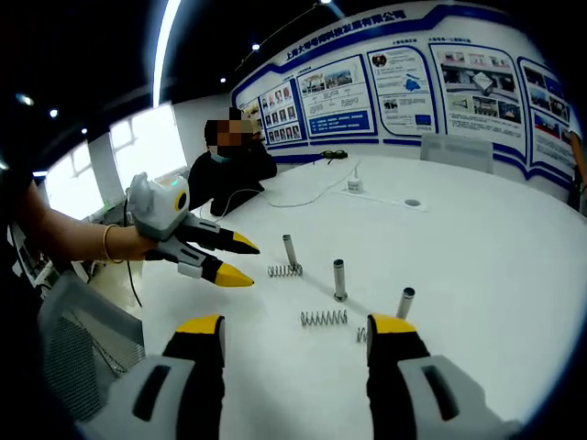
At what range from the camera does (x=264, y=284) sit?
27.4 cm

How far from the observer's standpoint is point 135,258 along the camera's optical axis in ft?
0.66

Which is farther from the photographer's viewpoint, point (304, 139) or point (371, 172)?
point (304, 139)

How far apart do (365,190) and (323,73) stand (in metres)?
2.49

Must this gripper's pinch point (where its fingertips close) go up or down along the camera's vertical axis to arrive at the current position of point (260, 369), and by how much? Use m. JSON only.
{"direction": "down", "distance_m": 0.085}

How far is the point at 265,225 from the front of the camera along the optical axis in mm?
450

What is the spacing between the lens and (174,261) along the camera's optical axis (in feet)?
0.68

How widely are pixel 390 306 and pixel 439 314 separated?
0.07 m

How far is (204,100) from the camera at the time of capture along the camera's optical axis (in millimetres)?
3686

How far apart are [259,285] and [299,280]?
6.1 cm

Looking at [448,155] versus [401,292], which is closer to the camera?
[401,292]

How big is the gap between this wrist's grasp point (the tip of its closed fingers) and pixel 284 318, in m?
0.10

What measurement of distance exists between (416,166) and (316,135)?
232.2cm

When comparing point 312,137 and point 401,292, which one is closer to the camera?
point 401,292

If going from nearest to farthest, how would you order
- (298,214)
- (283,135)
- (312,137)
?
(298,214) → (312,137) → (283,135)

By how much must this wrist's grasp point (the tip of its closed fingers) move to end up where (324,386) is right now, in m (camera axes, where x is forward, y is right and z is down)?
(0.005, 0.021, 0.085)

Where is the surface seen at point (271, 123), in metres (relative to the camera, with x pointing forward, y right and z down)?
(3.352, -0.486, -2.015)

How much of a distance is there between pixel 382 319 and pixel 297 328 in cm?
13.4

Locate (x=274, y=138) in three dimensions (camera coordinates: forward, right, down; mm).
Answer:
(3539, -441, -1747)

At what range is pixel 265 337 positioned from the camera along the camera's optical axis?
0.629ft

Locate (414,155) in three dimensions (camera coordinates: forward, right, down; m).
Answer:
(1.775, 1.319, -0.804)

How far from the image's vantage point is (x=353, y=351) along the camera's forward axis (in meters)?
0.16

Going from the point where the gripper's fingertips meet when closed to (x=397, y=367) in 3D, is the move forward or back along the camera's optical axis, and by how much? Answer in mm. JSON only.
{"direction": "back", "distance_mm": 77}

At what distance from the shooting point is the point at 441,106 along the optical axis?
1.22 m

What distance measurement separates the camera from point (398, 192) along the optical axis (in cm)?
48.4

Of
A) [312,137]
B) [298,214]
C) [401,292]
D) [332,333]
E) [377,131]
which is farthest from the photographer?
[312,137]

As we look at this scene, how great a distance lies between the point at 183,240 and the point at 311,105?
115.25 inches
